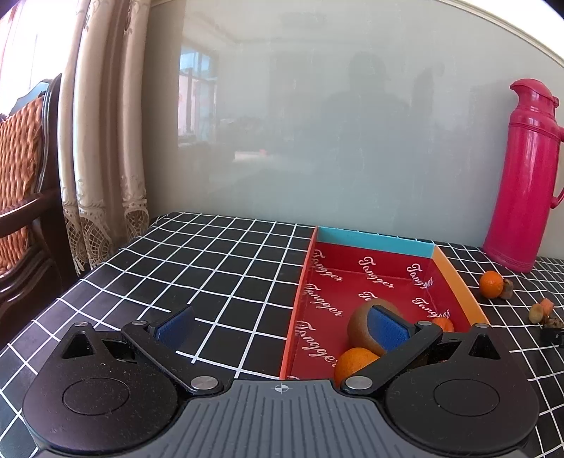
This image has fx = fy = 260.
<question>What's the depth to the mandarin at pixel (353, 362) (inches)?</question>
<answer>Estimated at 6.5 in.</answer>
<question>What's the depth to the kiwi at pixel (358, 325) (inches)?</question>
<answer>Estimated at 8.0 in.</answer>
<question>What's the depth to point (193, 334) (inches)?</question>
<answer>Estimated at 8.9 in.</answer>
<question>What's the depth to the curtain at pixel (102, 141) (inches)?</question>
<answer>Estimated at 17.4 in.</answer>
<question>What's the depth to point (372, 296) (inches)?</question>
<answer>Estimated at 11.7 in.</answer>
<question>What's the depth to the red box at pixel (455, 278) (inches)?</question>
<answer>Estimated at 9.5 in.</answer>
